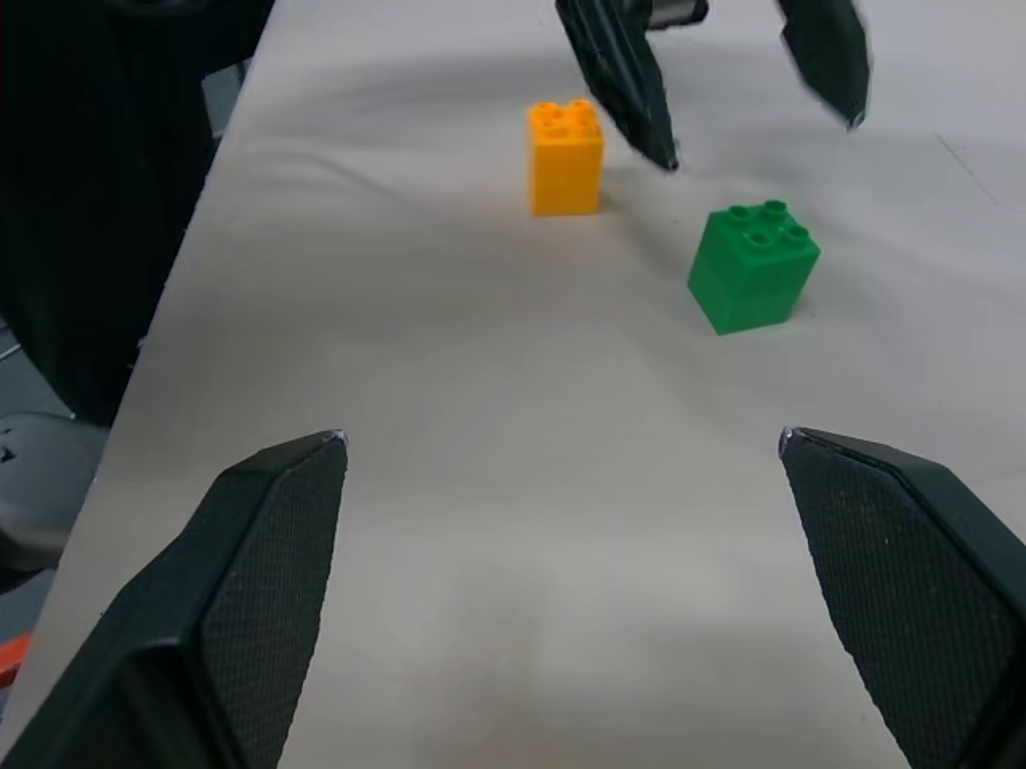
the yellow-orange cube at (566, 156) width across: 3.2 cm
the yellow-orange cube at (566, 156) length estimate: 4.6 cm
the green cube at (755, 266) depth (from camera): 22.1 cm
